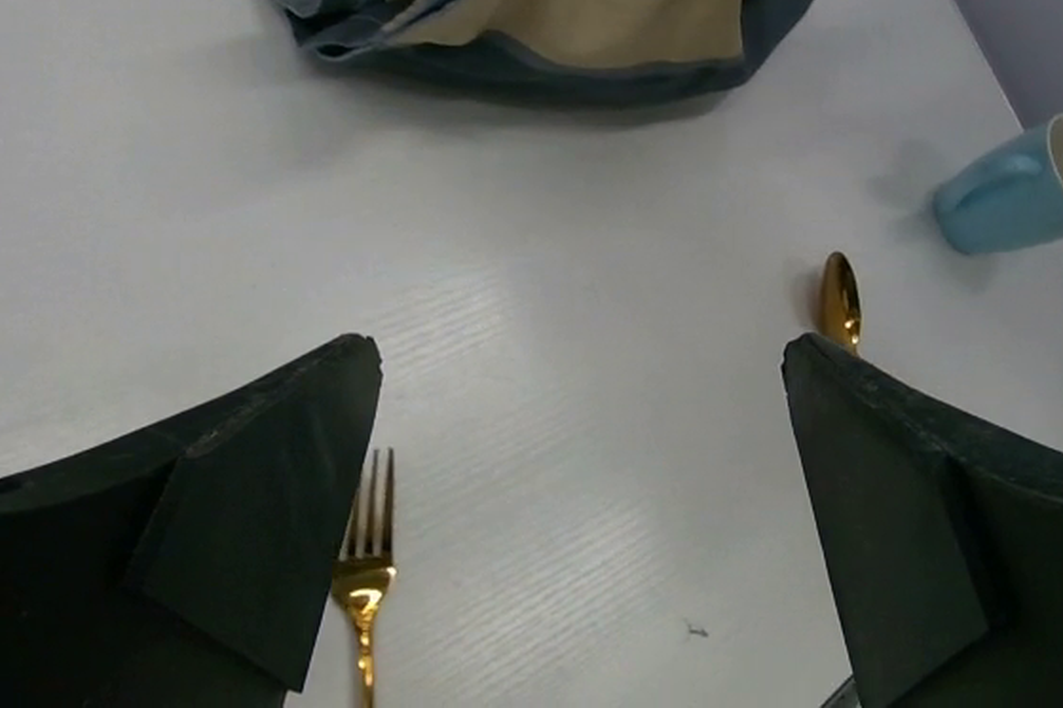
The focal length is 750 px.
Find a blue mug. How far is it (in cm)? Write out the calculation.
Location: (1050, 185)
Edge pixels: (1002, 145), (1050, 240)
Size in pixels = √((1050 - 1002)² + (240 - 145)²) = 106 px
Physical size ≈ 7.4 cm
Distance from the camera = focal length · physical size / size in pixels = 750 · 7.4 / 106 = 52.4 cm
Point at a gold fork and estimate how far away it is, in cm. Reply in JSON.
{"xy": [363, 574], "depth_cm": 29.8}
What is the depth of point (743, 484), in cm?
40.4
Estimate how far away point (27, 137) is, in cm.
28.6
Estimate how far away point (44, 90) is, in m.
0.294
